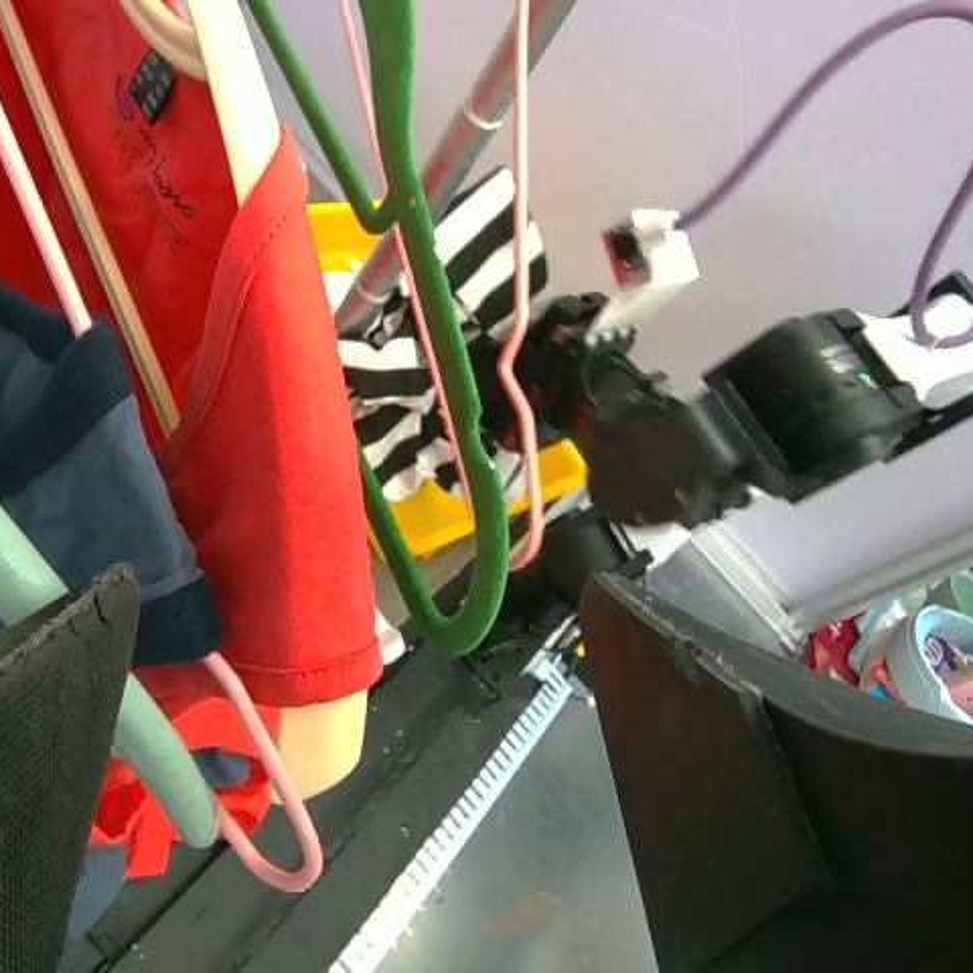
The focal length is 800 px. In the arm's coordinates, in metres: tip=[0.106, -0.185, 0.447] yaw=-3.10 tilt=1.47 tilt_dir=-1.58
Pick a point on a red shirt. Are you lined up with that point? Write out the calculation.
Red shirt: pixel (282, 406)
Where the gripper would land, going straight down: (298, 655)
Gap right in the image ≈ -0.018 m
Gap up in the image ≈ 0.041 m
Image right, in the arm's axes = (cos(yaw), sin(yaw)) = (cos(-3.10), sin(-3.10)) = (-0.999, -0.042)
Image up, in the arm's axes = (-sin(yaw), cos(yaw)) = (0.042, -0.999)
Move = gap right × image right + gap up × image up = -0.018 × (-0.999, -0.042) + 0.041 × (0.042, -0.999) = (0.020, -0.040) m
Goal = tip + move = (0.106, -0.185) + (0.020, -0.040) = (0.126, -0.225) m
Distance to move = √(0.020² + (-0.040)²) = 0.045 m
Lined up (within 0.02 m)? 0.045 ≥ 0.02, so no
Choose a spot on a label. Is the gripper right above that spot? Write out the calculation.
Label: pixel (151, 82)
Where the gripper would land, going straight down: (298, 655)
Gap right in the image ≈ -0.060 m
Gap up in the image ≈ 0.136 m
Image right, in the arm's axes = (cos(yaw), sin(yaw)) = (cos(-3.10), sin(-3.10)) = (-0.999, -0.042)
Image up, in the arm's axes = (-sin(yaw), cos(yaw)) = (0.042, -0.999)
Move = gap right × image right + gap up × image up = -0.060 × (-0.999, -0.042) + 0.136 × (0.042, -0.999) = (0.066, -0.133) m
Goal = tip + move = (0.106, -0.185) + (0.066, -0.133) = (0.172, -0.318) m
Distance to move = √(0.066² + (-0.133)²) = 0.148 m
Lined up (within 0.02 m)? 0.148 ≥ 0.02, so no
